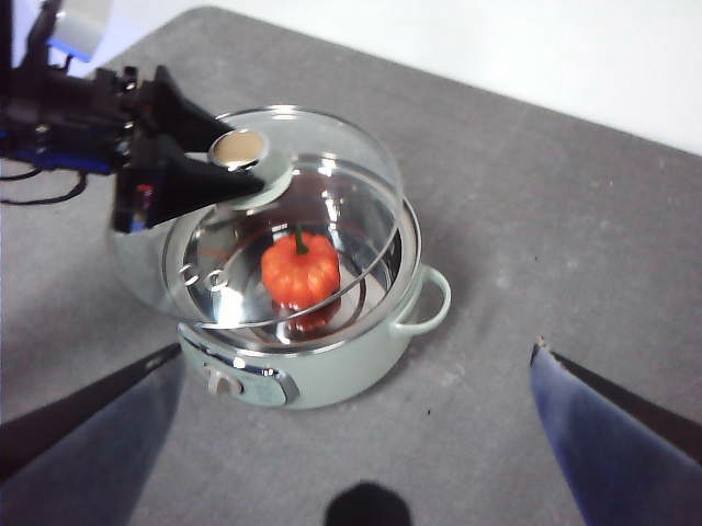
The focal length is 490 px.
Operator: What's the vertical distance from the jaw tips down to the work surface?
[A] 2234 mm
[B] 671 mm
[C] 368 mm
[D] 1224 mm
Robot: C
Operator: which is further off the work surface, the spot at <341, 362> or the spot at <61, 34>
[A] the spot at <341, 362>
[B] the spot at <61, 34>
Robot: B
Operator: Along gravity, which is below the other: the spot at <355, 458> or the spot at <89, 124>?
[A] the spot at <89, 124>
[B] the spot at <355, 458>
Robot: B
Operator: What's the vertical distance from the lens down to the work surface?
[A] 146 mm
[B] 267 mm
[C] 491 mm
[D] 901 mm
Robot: C
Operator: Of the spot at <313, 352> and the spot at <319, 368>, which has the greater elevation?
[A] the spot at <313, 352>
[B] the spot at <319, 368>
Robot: A
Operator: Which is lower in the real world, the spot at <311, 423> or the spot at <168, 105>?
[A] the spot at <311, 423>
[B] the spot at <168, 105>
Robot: A
